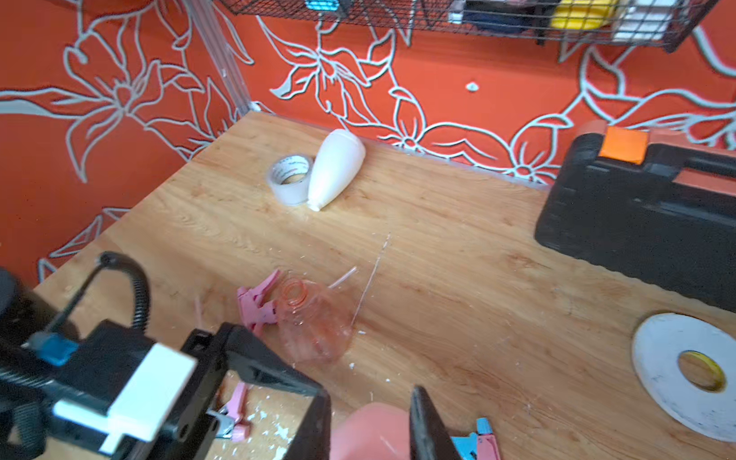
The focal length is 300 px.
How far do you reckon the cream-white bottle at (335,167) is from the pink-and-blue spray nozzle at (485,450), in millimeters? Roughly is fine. 439 mm
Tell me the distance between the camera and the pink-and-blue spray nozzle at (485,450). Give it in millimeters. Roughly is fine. 312 mm
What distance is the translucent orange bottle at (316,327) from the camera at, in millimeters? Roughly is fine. 347 mm
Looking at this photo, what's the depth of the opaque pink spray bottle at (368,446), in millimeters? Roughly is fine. 211 mm
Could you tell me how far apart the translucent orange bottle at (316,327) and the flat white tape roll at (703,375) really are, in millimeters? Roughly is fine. 440 mm
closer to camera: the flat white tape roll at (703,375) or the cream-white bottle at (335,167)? The flat white tape roll
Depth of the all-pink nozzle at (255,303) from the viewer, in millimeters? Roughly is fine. 460 mm
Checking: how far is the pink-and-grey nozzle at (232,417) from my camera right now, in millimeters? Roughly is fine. 367 mm
